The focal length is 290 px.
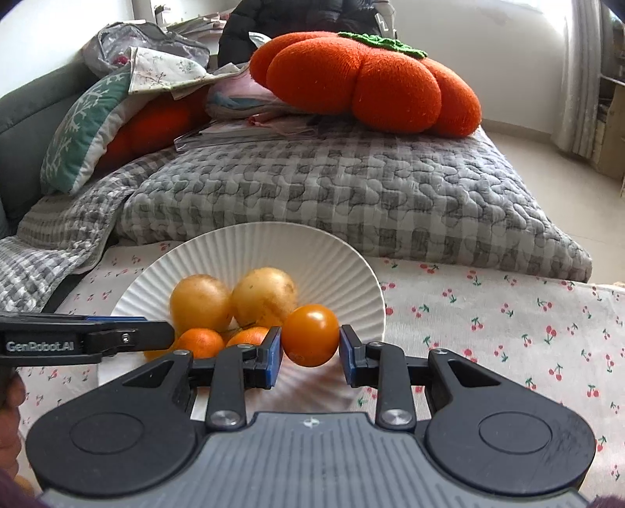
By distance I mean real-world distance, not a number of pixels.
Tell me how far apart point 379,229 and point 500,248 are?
117 millimetres

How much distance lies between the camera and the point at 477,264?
0.782 feet

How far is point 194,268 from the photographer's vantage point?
0.249 meters

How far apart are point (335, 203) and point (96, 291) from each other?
12.02 inches

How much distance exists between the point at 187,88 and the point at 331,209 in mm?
410

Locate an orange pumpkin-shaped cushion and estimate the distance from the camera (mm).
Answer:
(367, 78), 283 mm

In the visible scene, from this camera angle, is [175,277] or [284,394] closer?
[284,394]

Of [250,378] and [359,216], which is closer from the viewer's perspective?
[250,378]

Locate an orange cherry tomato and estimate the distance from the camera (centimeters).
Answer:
(311, 335), 12.8 centimeters

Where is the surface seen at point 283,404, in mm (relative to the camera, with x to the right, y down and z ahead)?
(-14, 79, 153)

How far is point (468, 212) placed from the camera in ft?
0.764

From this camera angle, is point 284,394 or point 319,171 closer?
point 284,394

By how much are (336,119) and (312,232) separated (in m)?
0.247

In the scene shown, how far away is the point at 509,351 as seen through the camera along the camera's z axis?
0.176 m

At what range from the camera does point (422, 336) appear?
20.0 cm

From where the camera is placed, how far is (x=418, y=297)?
0.735 feet

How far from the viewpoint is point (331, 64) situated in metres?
0.283

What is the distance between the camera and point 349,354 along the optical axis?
0.346ft

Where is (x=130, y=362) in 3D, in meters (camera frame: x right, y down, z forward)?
(-0.131, 0.072, 0.177)
